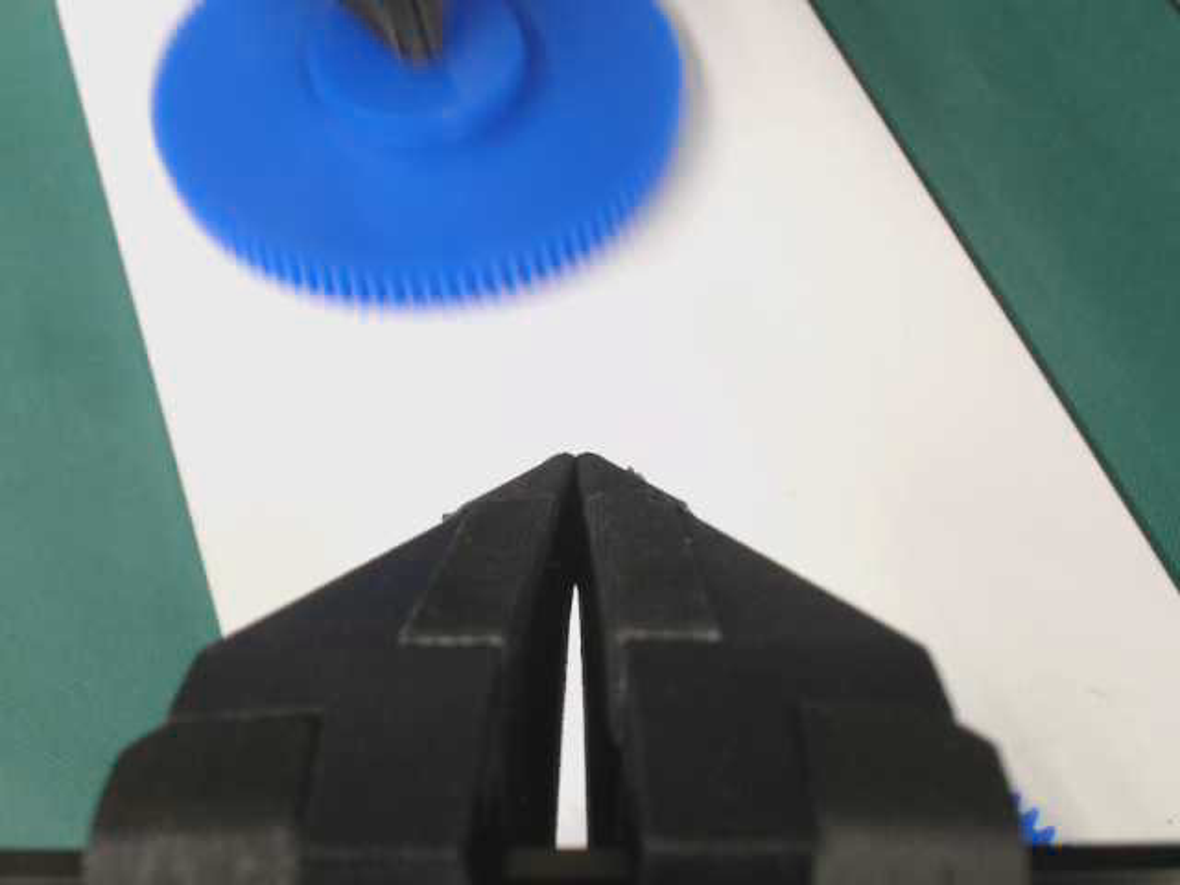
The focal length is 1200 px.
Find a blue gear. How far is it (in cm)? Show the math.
Position in the image: (365, 176)
Endpoints: (161, 152), (672, 152)
Size in the image = 672 - 161 = 511 px
Real size ≈ 14.7 cm
Depth = focal length × real size / size in the image = 1200 × 14.7 / 511 = 34.5 cm
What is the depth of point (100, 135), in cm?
36.7
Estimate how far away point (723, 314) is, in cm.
33.6
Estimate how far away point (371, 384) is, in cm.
32.8
